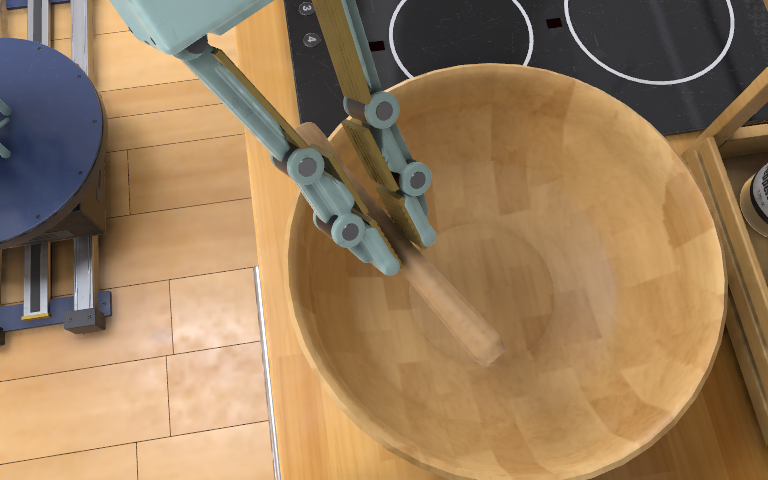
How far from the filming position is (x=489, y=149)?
2.026 feet

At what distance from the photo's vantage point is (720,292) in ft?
1.620

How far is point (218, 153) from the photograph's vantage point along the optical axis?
166.8cm

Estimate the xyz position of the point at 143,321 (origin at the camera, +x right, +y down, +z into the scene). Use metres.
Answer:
(-0.554, 0.188, 1.527)

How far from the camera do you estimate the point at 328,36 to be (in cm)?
37.1

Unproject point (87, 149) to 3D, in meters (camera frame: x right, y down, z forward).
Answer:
(-0.617, -0.188, 1.380)

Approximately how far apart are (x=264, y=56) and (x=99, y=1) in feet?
4.478

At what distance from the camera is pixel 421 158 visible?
24.06 inches

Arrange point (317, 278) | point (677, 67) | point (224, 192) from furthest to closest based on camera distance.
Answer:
point (224, 192)
point (677, 67)
point (317, 278)

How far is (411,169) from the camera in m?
0.399

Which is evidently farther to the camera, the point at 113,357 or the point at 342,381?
the point at 113,357

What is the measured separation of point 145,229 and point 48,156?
0.295 m

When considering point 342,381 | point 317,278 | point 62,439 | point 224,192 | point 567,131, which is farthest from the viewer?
point 224,192

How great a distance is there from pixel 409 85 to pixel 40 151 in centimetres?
110.9

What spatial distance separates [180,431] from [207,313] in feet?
0.870

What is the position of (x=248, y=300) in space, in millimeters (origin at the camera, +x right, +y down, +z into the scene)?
(-316, 141, 1546)

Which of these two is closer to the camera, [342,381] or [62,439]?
[342,381]

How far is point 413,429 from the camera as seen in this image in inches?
20.20

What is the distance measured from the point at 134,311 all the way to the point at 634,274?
1251 mm

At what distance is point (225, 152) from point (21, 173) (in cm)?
47.0

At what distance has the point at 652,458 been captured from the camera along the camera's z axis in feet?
1.888

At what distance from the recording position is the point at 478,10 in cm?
71.7
